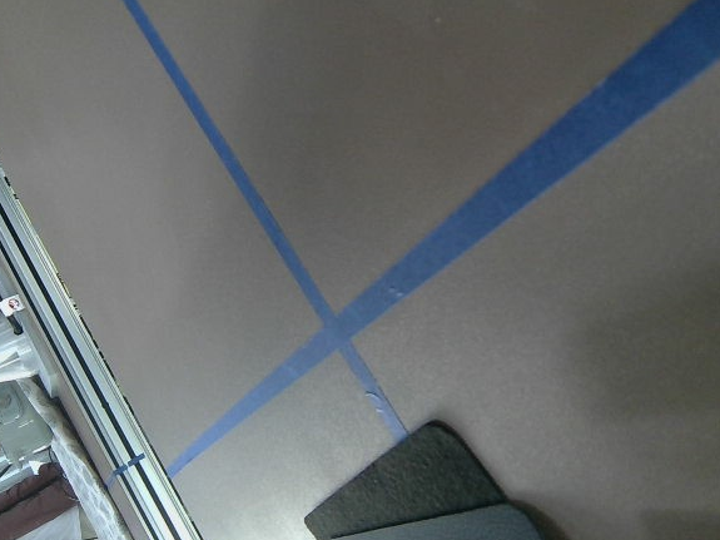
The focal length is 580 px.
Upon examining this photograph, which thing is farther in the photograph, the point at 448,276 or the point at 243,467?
the point at 243,467

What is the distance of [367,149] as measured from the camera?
0.552 ft

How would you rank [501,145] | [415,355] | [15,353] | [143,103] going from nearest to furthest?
[501,145] < [415,355] < [143,103] < [15,353]

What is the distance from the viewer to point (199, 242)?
28.4 centimetres

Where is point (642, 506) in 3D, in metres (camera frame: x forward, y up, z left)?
(0.144, -0.058, -0.069)

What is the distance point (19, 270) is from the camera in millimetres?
1111

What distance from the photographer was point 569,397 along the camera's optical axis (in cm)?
14.8

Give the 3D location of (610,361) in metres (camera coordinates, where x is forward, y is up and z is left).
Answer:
(0.135, -0.021, -0.057)

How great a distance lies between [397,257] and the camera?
0.581 ft

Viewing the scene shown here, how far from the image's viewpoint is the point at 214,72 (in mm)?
214

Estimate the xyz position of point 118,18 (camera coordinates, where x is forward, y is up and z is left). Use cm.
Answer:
(25.8, 11.5, 11.0)

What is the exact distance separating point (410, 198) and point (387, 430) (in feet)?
0.324

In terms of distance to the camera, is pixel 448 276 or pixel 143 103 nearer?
pixel 448 276

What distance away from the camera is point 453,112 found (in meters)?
0.140

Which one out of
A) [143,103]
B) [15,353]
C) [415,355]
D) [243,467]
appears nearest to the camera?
[415,355]

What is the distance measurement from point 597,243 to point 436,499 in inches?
4.91

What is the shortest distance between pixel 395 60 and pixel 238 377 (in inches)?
8.41

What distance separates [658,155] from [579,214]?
2.1 centimetres

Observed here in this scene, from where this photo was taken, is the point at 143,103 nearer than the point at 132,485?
Yes

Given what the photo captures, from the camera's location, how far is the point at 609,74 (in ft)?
0.360

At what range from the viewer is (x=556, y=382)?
0.149 m

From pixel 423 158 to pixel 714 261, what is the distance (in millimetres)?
71

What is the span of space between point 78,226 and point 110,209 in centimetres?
9.8
